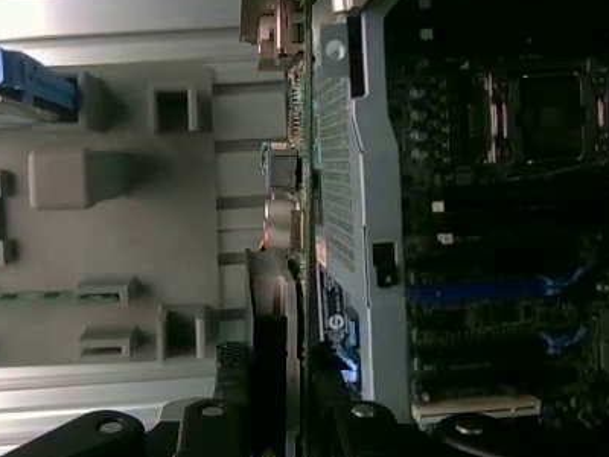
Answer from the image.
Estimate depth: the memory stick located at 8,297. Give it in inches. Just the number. 15.5
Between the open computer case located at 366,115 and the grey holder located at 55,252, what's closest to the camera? open computer case
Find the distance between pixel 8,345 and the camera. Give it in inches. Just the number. 16.0
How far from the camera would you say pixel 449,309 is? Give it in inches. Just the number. 16.9
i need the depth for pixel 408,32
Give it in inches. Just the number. 15.9
